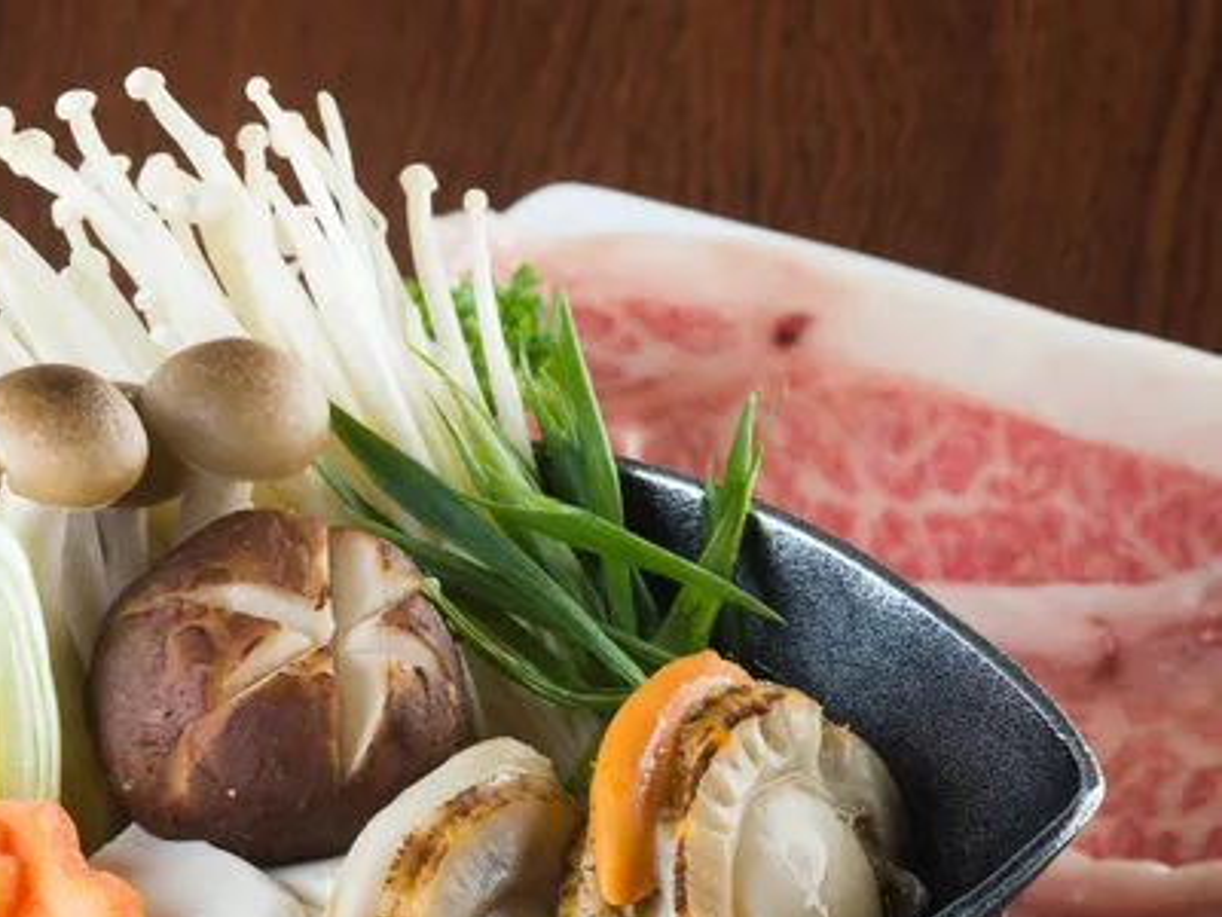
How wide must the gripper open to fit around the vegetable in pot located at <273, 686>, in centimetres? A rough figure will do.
5 centimetres

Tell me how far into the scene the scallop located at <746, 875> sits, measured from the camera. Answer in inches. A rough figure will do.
22 inches

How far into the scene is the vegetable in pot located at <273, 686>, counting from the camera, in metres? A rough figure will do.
0.57 metres

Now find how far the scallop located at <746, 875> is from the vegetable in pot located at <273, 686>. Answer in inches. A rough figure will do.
3 inches

